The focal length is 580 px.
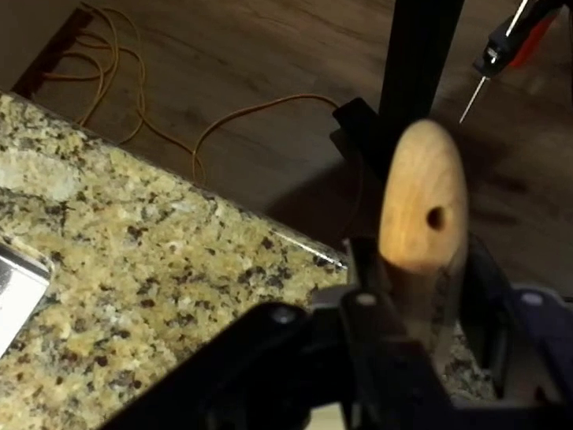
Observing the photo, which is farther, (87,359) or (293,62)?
(293,62)

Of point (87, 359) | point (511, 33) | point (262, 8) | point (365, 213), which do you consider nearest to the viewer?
point (87, 359)

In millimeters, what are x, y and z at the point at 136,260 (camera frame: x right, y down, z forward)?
(-95, 29, 374)

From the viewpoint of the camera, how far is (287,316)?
122 mm

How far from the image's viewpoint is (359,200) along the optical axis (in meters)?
1.287

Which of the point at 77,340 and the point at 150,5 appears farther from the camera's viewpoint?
the point at 150,5

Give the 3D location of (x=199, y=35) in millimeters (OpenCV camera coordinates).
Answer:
(-216, -448, 1469)

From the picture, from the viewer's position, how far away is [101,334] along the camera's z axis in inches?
14.13

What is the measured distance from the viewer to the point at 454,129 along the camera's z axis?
4.403 ft

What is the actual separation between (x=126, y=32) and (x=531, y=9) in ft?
3.907

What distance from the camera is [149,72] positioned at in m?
1.436

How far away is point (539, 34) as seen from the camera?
21.47 inches

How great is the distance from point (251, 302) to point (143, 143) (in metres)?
1.074

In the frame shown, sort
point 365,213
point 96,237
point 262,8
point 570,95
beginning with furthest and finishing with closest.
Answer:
point 262,8, point 570,95, point 365,213, point 96,237

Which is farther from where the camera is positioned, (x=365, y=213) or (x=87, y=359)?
(x=365, y=213)

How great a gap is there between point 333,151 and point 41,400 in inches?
41.37

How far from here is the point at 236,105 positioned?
1390mm

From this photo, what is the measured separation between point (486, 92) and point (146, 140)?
0.814 meters

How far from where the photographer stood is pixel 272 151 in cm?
134.2

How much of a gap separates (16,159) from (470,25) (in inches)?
51.21

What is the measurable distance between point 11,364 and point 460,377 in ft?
0.884

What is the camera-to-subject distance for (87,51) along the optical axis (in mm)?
1462

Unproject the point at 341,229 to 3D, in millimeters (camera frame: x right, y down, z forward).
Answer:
(122, 31, 1264)
